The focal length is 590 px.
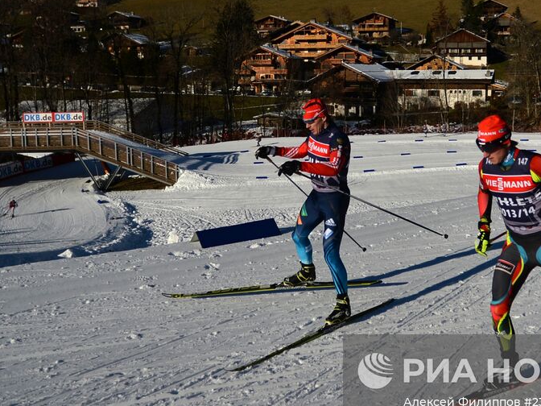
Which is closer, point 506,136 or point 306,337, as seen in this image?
point 506,136

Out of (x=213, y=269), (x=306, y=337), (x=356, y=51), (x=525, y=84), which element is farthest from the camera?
(x=356, y=51)

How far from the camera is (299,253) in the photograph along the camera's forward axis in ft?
22.4

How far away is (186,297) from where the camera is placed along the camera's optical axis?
7609 mm

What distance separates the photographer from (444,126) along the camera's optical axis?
120ft

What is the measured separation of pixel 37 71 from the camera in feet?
143

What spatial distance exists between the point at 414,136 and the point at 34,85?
29.7 meters

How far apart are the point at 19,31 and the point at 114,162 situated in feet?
120

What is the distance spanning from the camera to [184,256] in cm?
998

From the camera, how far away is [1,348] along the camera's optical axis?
6221 millimetres

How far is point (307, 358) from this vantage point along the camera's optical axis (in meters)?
5.46

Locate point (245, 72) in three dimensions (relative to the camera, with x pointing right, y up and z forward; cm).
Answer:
(-263, 1406, 6283)

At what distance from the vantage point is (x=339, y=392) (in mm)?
4788

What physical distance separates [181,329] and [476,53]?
64297 mm

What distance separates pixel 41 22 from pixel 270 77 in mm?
26771

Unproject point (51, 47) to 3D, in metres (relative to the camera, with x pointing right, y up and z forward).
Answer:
(-15.71, 11.40, 43.80)

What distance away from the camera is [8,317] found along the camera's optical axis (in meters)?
7.17

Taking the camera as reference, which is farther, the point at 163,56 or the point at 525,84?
the point at 163,56

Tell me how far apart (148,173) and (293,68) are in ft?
120

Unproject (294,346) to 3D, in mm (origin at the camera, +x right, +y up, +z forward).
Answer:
(247, -1336, 5738)

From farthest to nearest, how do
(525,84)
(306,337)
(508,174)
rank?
(525,84) → (306,337) → (508,174)

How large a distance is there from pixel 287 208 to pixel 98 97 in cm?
3639
